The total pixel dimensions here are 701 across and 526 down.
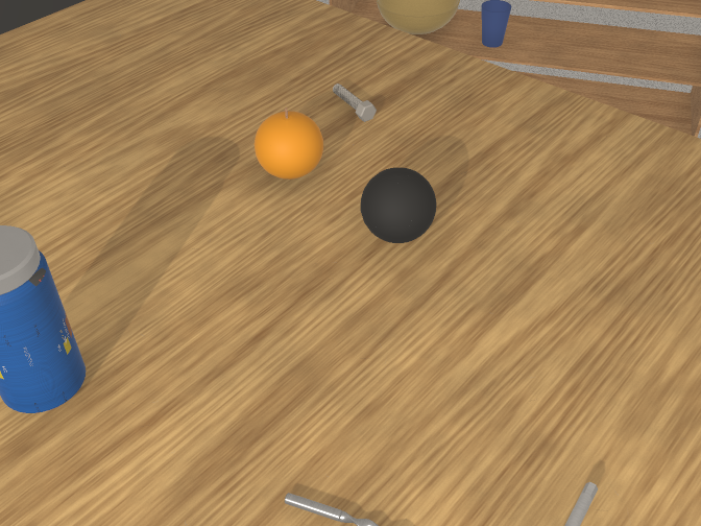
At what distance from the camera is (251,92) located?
910mm

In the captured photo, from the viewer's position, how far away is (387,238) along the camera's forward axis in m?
0.685

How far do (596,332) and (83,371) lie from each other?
0.397m

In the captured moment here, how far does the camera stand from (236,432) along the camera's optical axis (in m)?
0.561

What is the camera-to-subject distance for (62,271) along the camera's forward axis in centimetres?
68.8

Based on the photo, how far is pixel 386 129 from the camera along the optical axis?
84.7 centimetres

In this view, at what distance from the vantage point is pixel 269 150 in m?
0.745

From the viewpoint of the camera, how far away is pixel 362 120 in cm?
86.1

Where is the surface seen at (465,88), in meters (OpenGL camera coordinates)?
(0.132, 0.200, -0.908)

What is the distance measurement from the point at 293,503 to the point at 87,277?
0.294 m

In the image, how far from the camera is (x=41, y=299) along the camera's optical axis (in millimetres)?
517

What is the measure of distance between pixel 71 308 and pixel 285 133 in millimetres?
249

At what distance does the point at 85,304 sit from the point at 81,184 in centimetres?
17.4

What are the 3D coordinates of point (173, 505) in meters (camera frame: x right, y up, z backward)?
(-0.116, -0.160, -0.519)

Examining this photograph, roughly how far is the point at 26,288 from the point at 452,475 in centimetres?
30.6

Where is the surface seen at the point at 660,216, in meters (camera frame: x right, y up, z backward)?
(0.286, 0.043, -0.732)

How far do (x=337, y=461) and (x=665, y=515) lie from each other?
8.44 inches

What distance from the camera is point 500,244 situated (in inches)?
27.81

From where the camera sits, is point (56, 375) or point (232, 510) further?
point (56, 375)
